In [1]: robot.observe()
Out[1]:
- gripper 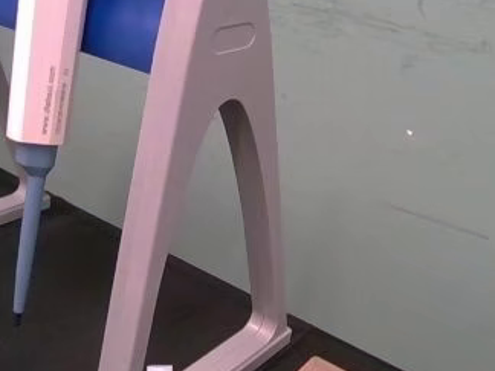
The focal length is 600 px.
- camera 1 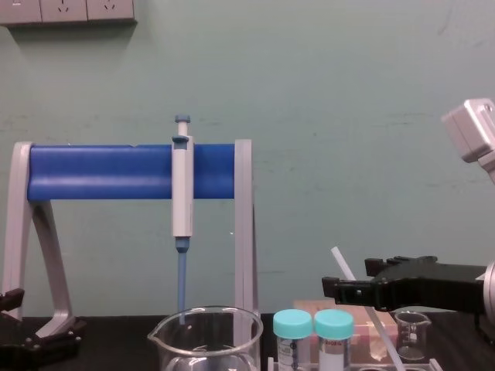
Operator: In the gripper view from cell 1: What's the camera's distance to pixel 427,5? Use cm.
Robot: about 59.3 cm
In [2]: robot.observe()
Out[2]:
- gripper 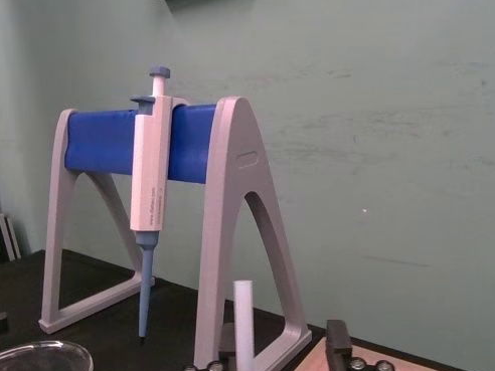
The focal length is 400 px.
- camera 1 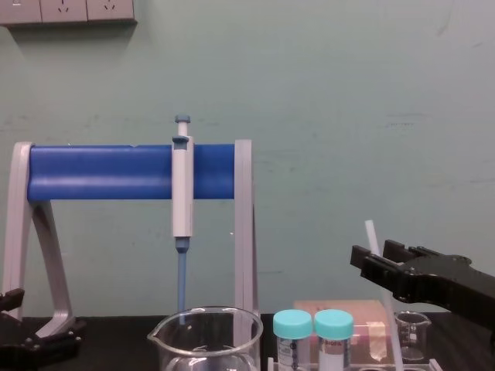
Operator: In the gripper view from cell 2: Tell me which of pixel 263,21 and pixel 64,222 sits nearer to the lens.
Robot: pixel 64,222
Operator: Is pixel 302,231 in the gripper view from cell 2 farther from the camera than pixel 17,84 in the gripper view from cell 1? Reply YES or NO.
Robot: YES
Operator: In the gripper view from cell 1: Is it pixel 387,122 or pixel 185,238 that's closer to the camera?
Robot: pixel 387,122
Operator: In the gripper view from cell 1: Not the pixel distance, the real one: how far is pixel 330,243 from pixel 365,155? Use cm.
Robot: about 12.8 cm
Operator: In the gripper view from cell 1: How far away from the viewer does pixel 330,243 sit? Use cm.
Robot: about 74.7 cm
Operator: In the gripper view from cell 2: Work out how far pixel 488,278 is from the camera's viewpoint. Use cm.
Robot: about 59.1 cm
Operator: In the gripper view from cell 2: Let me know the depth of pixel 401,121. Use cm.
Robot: about 61.6 cm
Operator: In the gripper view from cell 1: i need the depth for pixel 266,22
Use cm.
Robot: about 28.2 cm
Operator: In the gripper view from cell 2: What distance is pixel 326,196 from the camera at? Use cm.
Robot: about 72.5 cm
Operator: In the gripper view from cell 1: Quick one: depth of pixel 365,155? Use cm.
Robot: about 68.0 cm
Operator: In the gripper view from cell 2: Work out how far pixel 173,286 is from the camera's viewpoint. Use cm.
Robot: about 59.3 cm
